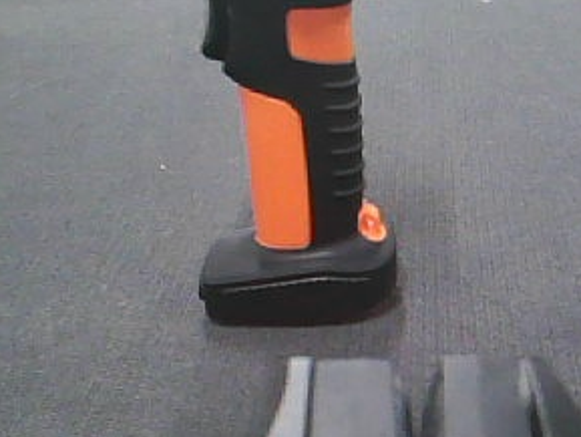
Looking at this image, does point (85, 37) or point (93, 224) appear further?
point (85, 37)

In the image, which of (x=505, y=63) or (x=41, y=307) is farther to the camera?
(x=505, y=63)

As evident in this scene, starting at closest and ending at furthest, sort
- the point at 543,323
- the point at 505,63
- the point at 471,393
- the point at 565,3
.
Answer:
the point at 471,393
the point at 543,323
the point at 505,63
the point at 565,3

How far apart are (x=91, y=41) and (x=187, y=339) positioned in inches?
16.61

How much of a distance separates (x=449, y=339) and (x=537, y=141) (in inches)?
7.58

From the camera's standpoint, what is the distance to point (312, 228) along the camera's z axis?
38.9cm

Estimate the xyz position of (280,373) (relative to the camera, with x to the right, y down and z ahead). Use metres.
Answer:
(-0.003, 0.057, 0.370)

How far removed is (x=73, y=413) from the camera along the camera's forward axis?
0.36 m

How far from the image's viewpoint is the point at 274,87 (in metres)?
0.36

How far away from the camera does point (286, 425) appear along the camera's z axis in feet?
0.34

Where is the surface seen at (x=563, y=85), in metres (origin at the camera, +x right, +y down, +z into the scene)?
(0.170, -0.082, 0.603)

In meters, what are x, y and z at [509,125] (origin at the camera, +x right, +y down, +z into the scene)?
(0.125, -0.052, 0.555)

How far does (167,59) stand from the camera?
27.96 inches

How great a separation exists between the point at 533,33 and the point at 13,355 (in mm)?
448

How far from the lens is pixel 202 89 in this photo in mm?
651

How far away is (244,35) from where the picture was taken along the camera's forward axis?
349mm

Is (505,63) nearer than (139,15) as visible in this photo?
Yes

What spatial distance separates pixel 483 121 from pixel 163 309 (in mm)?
237

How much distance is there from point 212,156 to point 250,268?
0.590ft

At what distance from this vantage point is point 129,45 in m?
0.74

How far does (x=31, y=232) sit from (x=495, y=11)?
41.3cm

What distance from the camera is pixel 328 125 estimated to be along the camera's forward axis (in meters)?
0.37

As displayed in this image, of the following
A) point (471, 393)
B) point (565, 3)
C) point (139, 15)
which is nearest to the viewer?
point (471, 393)
